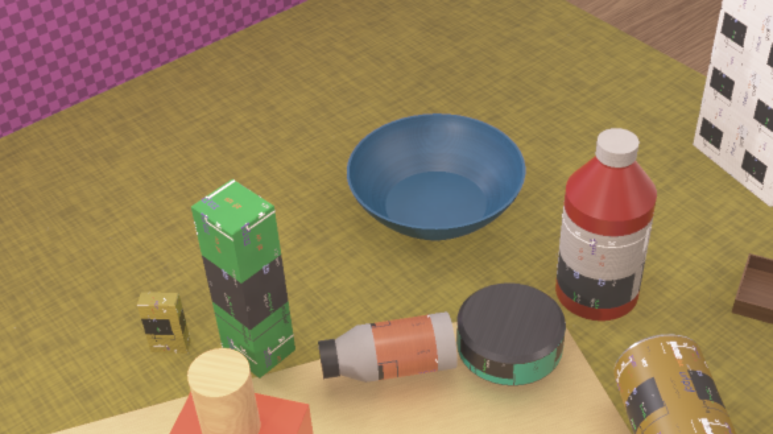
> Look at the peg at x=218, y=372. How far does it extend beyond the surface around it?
2.4 inches
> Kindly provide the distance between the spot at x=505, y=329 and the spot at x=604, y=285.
3.5 inches
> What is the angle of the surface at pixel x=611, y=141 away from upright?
90°
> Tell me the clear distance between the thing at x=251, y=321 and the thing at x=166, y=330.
1.1 inches
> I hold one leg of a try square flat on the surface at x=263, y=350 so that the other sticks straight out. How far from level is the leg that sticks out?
0°
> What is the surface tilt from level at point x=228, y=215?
0°
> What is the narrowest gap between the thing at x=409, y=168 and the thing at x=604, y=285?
2.3 inches
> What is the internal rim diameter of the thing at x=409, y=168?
6.1 inches
